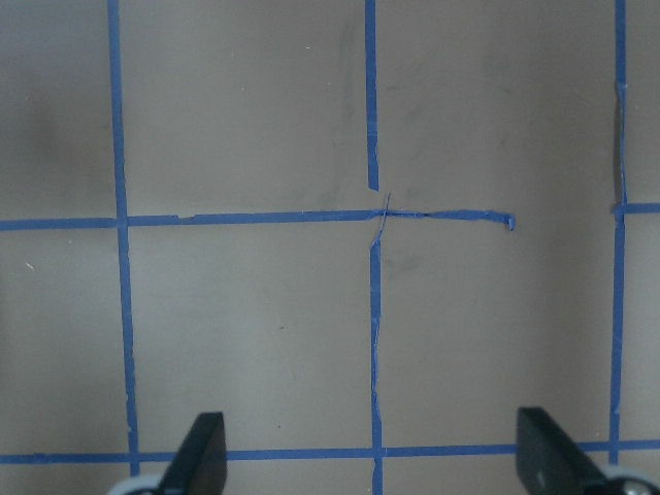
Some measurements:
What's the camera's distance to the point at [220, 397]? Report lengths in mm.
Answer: ~480 millimetres.
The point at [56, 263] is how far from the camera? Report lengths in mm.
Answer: ~470 millimetres.
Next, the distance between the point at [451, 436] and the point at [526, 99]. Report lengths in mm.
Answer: ~339 millimetres.
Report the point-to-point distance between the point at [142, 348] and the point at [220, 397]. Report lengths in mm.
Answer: ~91 millimetres.
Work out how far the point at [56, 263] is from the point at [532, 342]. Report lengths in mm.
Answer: ~477 millimetres.
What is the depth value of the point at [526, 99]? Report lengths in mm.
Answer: ~455 millimetres.
